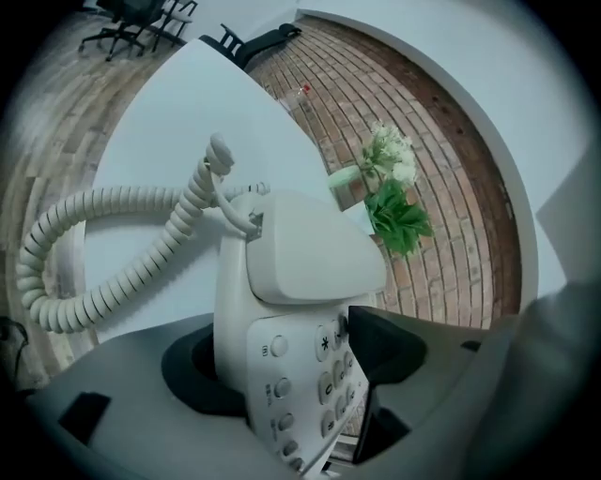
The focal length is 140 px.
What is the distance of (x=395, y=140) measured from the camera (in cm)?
30.9

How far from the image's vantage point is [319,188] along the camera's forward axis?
373 mm

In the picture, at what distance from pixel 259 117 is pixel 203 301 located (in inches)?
11.32

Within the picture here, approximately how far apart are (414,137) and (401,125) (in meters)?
0.078

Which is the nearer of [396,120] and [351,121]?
[396,120]

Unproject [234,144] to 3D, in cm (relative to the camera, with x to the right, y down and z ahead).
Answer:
(-7.4, -10.7, 13.6)

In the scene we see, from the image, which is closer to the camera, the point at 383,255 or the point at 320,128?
the point at 383,255

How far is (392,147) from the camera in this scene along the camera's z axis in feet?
1.046

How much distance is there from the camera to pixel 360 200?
52.8 cm

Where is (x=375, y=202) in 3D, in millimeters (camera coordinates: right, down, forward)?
(207, -101, 356)

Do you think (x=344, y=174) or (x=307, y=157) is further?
(x=344, y=174)

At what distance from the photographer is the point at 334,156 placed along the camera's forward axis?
0.561 meters

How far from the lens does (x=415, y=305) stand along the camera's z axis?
42.9 cm

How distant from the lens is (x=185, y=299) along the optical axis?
6.6 cm

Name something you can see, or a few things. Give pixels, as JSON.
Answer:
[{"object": "coiled cord", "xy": [102, 245]}]

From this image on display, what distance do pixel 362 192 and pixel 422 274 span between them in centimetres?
38.6

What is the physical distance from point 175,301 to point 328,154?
27.06 inches

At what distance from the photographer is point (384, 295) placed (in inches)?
19.28
